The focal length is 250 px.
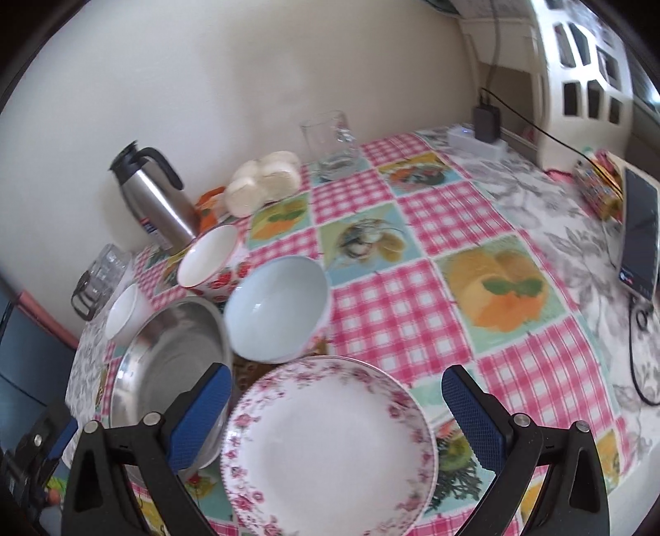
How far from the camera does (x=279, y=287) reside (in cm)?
27.0

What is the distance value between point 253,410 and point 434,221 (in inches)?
11.78

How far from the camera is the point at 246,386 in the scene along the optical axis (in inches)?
9.75

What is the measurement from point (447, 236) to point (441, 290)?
80mm

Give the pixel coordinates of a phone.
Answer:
(639,239)

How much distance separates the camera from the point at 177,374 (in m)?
0.251

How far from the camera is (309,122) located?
1.293 feet

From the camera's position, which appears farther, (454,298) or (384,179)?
(384,179)

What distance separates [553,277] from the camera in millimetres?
198

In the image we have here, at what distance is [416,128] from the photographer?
50.8 centimetres

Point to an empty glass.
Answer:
[330, 142]

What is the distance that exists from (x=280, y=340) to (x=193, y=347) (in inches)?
4.73

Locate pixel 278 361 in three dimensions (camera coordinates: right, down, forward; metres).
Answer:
(-0.046, 0.058, 0.199)

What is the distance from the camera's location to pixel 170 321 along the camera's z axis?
280mm

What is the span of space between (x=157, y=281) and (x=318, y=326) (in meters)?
0.458

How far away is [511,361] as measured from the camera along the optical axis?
0.578ft

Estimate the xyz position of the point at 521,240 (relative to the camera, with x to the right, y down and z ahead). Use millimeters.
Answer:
(221, -59, 236)

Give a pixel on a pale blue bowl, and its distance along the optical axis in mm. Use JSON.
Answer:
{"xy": [276, 305], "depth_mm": 264}

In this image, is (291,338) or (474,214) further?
(474,214)

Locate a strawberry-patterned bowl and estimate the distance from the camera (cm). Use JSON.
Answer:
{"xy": [215, 258], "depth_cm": 36.8}

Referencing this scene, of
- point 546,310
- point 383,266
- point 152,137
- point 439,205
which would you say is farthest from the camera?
point 152,137
